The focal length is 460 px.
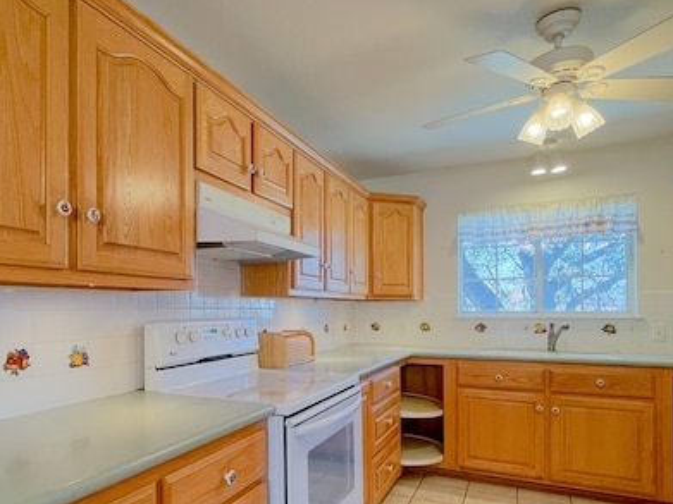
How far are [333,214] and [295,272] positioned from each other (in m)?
0.61

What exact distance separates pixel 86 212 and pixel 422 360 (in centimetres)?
263

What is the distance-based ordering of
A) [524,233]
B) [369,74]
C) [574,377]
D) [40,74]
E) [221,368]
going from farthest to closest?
[524,233], [574,377], [369,74], [221,368], [40,74]

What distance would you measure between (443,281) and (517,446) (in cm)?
135

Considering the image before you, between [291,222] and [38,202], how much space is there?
140 centimetres

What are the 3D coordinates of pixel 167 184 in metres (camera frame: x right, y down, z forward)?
(-0.55, -0.21, 1.45)

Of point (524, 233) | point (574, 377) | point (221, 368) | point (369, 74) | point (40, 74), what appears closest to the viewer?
point (40, 74)

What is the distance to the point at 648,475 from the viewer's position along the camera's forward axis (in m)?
2.77

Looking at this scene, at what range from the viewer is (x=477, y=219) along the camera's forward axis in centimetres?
384

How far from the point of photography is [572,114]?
2116 millimetres

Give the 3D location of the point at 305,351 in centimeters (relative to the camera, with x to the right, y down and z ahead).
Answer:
(-19, 58, 259)

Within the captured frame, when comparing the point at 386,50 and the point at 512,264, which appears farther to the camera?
the point at 512,264

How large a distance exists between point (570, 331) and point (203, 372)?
109 inches

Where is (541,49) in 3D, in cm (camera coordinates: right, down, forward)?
(83, -83, 221)

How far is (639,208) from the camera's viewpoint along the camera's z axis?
3490mm

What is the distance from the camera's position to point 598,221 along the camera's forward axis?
352cm

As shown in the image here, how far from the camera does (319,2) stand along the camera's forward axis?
70.2 inches

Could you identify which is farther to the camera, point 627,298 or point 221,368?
point 627,298

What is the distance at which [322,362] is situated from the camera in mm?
2681

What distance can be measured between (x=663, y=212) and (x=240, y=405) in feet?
10.7

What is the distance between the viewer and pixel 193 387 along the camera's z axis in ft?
5.65

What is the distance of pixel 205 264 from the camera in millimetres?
2155

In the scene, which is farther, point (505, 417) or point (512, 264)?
point (512, 264)
